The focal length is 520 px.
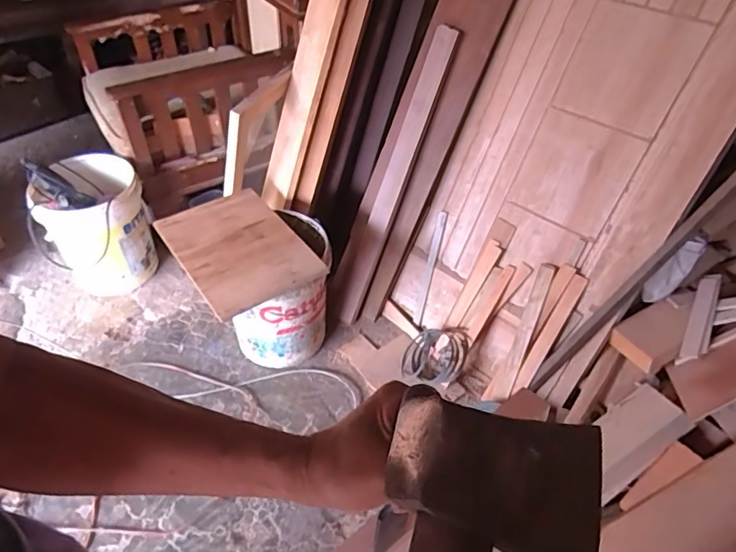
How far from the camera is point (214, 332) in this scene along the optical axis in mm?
1600

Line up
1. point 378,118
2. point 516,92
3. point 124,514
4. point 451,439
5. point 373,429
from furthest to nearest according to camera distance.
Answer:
point 378,118, point 516,92, point 124,514, point 373,429, point 451,439

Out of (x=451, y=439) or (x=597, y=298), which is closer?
(x=451, y=439)

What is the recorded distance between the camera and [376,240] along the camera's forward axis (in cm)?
160.0

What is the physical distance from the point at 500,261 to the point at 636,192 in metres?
0.371

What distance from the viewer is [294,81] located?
1.467 meters

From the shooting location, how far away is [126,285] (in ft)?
5.513

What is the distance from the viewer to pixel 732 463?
1.046 meters

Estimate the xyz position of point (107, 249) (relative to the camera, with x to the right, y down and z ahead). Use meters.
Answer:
(-0.807, -0.082, 1.574)

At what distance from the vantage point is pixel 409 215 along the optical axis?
5.073 feet

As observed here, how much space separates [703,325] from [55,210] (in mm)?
1720

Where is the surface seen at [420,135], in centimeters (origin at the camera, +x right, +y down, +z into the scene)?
(14.4, -38.7, 142.8)

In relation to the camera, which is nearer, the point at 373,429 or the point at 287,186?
the point at 373,429

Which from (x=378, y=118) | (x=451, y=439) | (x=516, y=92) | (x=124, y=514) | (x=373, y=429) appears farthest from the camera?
(x=378, y=118)

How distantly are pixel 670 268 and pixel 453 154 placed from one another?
0.616 meters

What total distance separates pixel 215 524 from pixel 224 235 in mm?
712

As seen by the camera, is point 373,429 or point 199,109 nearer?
point 373,429

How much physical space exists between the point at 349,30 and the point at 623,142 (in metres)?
0.720

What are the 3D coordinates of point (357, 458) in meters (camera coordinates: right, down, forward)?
(-0.007, 0.113, 0.320)

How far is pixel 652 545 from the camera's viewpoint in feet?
3.477

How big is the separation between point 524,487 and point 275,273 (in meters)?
1.073

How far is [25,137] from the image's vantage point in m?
2.252

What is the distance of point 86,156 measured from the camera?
5.263 ft
